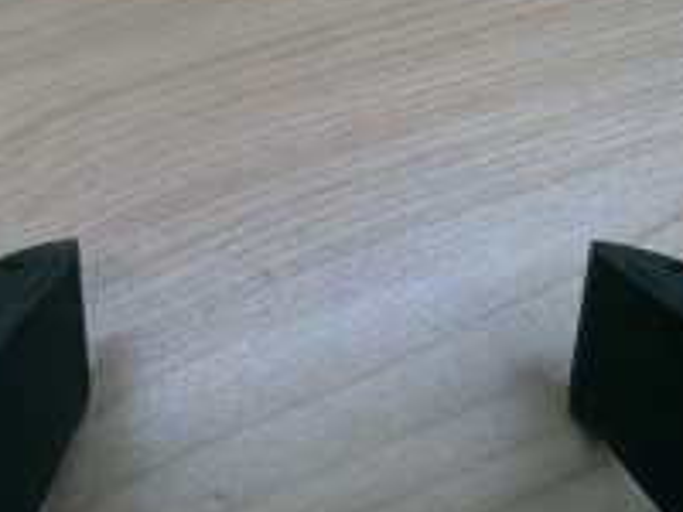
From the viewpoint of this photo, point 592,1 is 15 centimetres away.
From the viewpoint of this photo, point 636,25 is 15 centimetres away.
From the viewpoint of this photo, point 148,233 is 12 centimetres away.
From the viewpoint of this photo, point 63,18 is 14 centimetres away.
